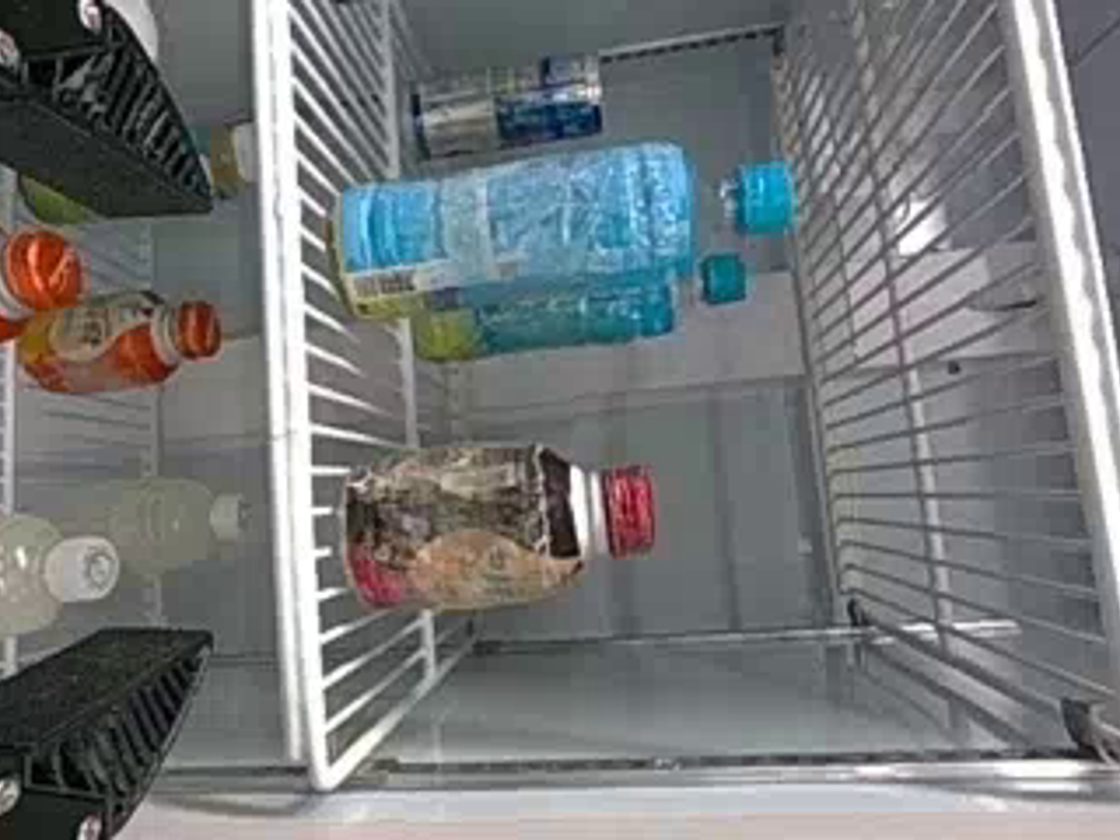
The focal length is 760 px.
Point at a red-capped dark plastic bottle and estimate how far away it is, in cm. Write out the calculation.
Location: (463, 526)
Opposite edges: (344, 528), (652, 528)
Size in pixels = 652 - 344 = 308 px
Physical size ~ 12.6 cm
Distance from the camera = focal length * physical size / size in pixels = 760 * 12.6 / 308 = 31.1 cm
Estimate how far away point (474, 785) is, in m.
0.295
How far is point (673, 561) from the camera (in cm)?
60.6
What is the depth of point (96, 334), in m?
0.508
